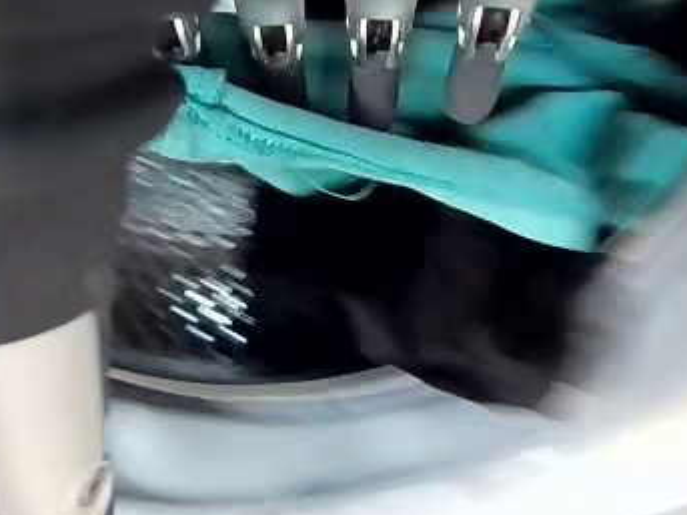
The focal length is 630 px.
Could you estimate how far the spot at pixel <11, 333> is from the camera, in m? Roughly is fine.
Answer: Somewhere near 0.06 m.
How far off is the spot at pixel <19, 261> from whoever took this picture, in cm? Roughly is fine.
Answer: I'd say 6 cm.
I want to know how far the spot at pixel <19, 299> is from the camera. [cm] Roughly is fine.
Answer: 6 cm, roughly.
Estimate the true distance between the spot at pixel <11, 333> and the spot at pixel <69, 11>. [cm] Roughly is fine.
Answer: It comes to 3 cm.
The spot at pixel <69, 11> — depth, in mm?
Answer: The camera is 53 mm from the spot at pixel <69, 11>.
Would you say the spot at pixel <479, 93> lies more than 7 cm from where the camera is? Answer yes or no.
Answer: Yes.
